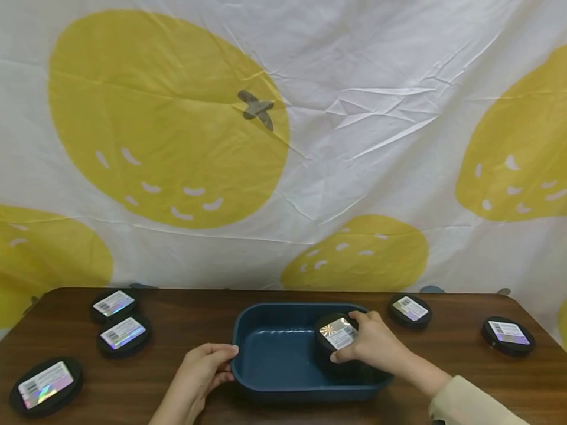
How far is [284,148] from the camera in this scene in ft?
1.43

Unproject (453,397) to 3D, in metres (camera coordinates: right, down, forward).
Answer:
(0.179, 0.215, 0.315)

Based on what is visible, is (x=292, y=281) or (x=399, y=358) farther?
(x=292, y=281)

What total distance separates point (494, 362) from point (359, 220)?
361 millimetres

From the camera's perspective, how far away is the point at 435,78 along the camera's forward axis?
38.8 cm

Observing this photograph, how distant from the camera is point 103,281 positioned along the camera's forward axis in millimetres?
601

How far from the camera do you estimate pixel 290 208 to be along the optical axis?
0.50 metres

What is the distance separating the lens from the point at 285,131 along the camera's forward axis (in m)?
0.42

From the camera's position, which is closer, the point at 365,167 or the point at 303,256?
the point at 365,167

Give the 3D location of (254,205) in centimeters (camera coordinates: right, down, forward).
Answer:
(-4.7, -1.2, 48.6)

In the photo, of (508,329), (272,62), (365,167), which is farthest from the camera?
(508,329)

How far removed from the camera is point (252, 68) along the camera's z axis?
371 millimetres

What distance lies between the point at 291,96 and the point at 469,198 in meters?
0.38

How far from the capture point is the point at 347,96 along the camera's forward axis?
0.41 m

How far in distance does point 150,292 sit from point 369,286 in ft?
1.52

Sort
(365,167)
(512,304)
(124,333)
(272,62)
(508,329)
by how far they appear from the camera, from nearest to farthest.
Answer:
1. (272,62)
2. (365,167)
3. (124,333)
4. (508,329)
5. (512,304)

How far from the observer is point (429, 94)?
397 millimetres

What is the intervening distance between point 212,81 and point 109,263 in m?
0.42

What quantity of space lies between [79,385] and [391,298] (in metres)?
0.55

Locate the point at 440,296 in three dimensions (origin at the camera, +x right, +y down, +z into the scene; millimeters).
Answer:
(344, 204, 655)

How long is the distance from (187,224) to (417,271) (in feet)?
1.54

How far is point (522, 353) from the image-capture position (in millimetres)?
534

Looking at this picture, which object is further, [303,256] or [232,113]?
[303,256]
